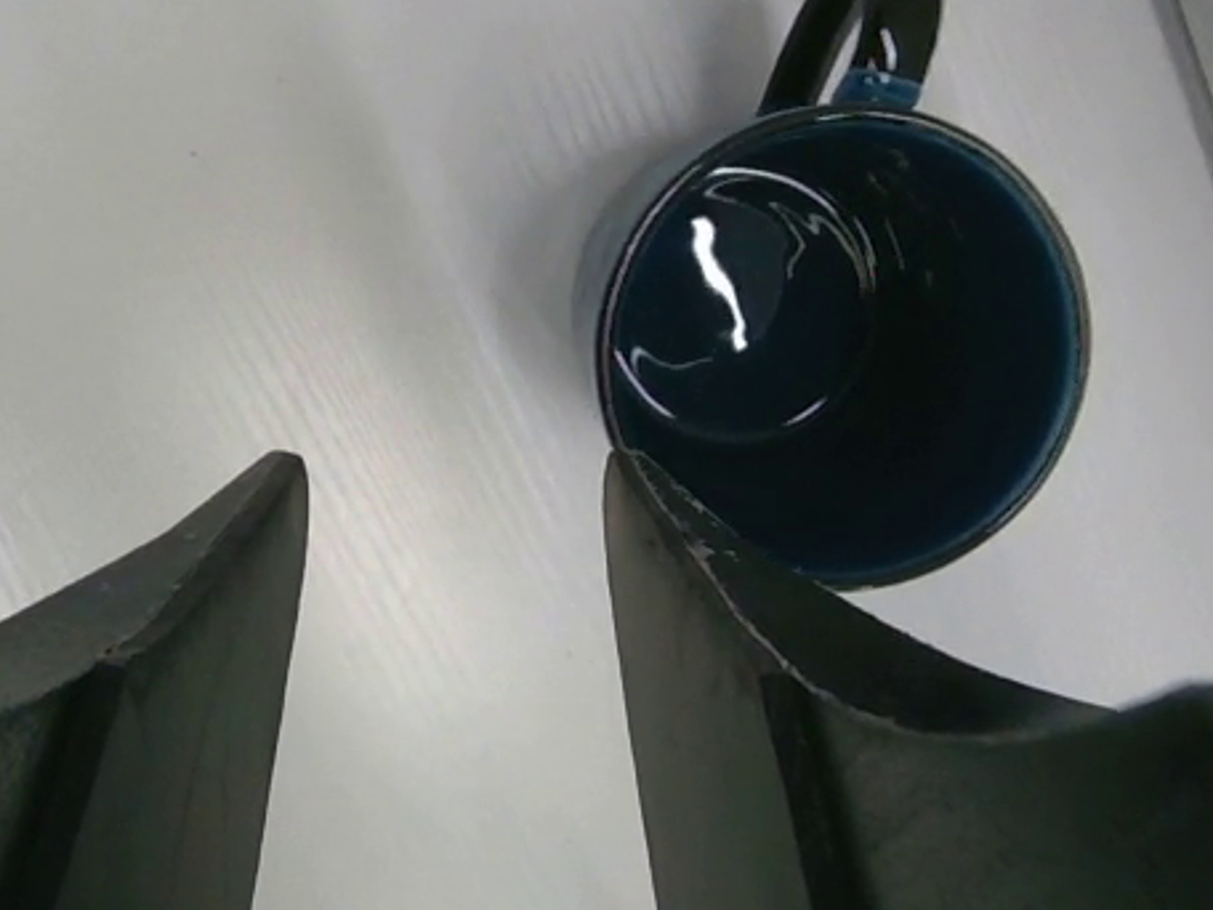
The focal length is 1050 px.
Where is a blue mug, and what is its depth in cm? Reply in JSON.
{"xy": [841, 299], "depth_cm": 26.7}
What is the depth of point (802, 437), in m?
0.267
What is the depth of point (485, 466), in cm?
27.6
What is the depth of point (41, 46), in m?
0.260
